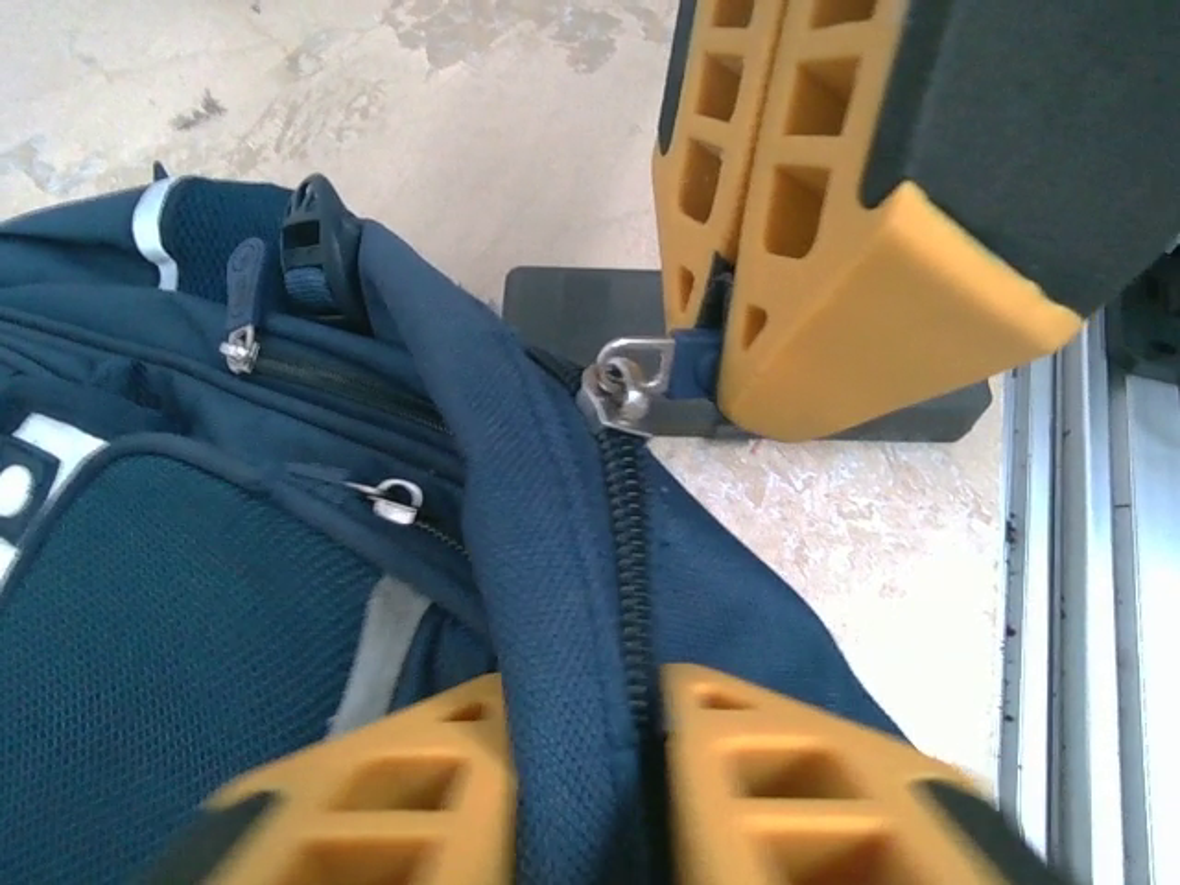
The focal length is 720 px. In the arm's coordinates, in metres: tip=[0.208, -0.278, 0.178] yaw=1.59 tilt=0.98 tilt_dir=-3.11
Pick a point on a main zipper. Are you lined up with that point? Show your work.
Main zipper: pixel (631, 568)
Where the gripper would land if lowered vertically: (588, 700)
Gap right in the picture ≈ 0.005 m
Gap up in the picture ≈ 0.013 m
Picture right, in the arm's axes = (cos(yaw), sin(yaw)) = (cos(1.59), sin(1.59)) = (-0.019, 1.000)
Picture up, in the arm's axes = (-sin(yaw), cos(yaw)) = (-1.000, -0.019)
Move = gap right × picture right + gap up × picture up = 0.005 × (-0.019, 1.000) + 0.013 × (-1.000, -0.019) = (-0.013, 0.005) m
Goal = tip + move = (0.208, -0.278) + (-0.013, 0.005) = (0.195, -0.273) m
Distance to move = √((-0.013)² + 0.005²) = 0.014 m
Lined up (within 0.02 m)? 0.014 < 0.02, so yes
